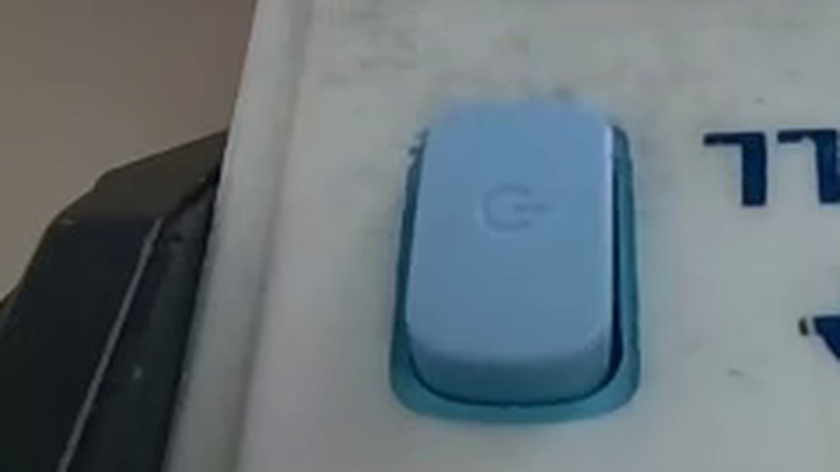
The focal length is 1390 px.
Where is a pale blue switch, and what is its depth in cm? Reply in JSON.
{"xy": [509, 263], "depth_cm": 7.2}
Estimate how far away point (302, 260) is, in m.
0.08
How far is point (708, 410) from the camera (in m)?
0.07
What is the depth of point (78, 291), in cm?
7.4
